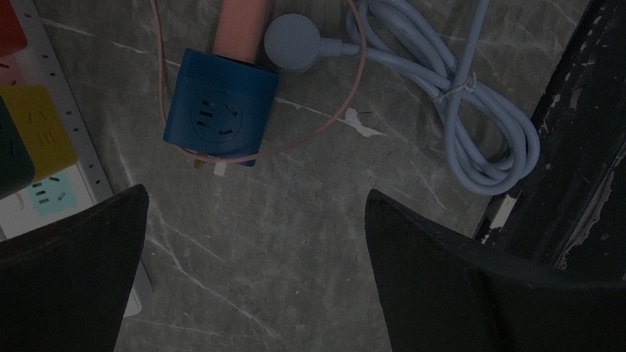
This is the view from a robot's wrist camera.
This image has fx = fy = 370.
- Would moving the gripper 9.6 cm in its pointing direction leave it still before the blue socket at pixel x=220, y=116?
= nope
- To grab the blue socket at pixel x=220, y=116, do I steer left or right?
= left
